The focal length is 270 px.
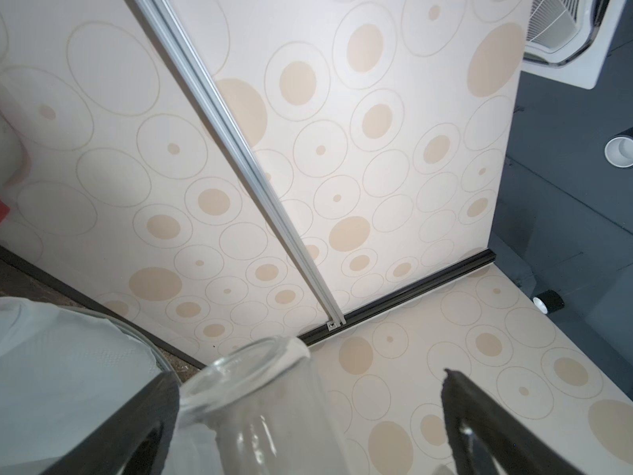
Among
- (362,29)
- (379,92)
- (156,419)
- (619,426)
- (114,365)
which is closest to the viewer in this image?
(156,419)

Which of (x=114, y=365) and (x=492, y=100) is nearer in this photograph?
(x=114, y=365)

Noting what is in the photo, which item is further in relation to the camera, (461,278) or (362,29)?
(461,278)

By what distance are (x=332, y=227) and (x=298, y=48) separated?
1.115ft

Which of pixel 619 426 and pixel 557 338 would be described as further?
pixel 557 338

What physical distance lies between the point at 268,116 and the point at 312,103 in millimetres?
75

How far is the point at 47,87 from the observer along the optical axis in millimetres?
338

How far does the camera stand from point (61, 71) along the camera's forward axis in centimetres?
33.2

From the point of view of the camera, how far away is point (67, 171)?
404 millimetres

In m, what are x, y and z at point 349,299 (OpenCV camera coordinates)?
(0.101, 0.180, 0.825)

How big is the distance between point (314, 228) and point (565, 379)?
657 mm

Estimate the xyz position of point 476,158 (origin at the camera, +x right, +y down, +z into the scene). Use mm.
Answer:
(357, -167, 604)

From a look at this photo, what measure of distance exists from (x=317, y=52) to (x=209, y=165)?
0.799 ft

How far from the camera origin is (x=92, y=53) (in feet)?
1.08

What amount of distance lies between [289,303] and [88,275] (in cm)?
46.2

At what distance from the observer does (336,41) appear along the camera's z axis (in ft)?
1.29

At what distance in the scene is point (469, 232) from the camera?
776 mm

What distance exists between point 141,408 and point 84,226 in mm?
542

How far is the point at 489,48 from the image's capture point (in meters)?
0.46

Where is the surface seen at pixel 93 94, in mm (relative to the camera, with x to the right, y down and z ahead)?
(-309, -185, 356)

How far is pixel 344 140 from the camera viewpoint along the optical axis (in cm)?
49.8

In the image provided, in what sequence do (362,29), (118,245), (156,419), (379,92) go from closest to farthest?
(156,419) < (362,29) < (379,92) < (118,245)

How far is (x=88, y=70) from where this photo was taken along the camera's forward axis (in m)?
0.34
